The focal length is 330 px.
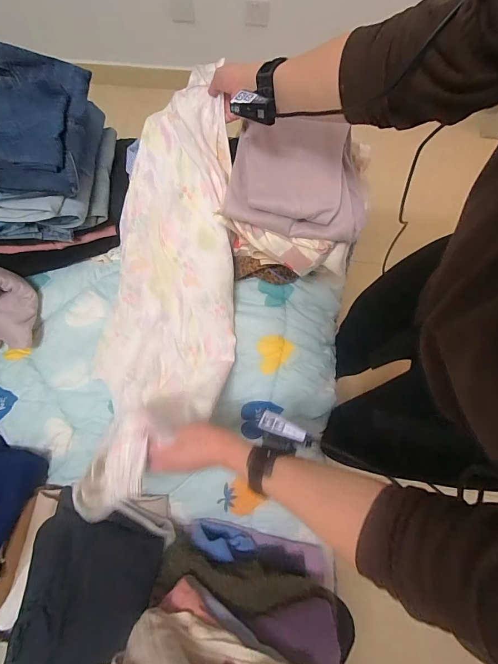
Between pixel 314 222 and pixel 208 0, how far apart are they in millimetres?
1089

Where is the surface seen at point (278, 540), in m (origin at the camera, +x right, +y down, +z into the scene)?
(0.047, 0.387, 0.702)

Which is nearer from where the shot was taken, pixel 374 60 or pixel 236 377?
pixel 374 60

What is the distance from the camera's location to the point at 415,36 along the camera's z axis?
27.4 centimetres

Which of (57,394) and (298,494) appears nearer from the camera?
(298,494)

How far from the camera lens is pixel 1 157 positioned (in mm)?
499

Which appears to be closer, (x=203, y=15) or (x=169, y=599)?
(x=169, y=599)

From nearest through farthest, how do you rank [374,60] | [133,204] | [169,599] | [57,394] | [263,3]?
1. [374,60]
2. [169,599]
3. [133,204]
4. [57,394]
5. [263,3]

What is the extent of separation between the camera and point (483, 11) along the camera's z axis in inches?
8.70

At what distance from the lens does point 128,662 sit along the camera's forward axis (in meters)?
0.439

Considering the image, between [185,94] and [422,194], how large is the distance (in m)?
1.113

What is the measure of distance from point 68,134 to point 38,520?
69.9cm

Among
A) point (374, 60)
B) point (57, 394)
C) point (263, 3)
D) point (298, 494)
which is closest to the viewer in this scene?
point (374, 60)

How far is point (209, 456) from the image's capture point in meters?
0.458

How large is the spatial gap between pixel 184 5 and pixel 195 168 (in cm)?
93.9

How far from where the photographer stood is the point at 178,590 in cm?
54.1

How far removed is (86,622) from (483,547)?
0.574 meters

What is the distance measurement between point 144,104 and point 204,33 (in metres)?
0.445

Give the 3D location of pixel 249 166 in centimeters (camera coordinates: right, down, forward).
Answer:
(-0.2, -28.7, 54.1)

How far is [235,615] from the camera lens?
1.765 ft

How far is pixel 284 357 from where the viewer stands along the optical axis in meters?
0.752

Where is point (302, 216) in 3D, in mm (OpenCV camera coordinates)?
(84, -199, 552)

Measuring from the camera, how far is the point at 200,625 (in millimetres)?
500
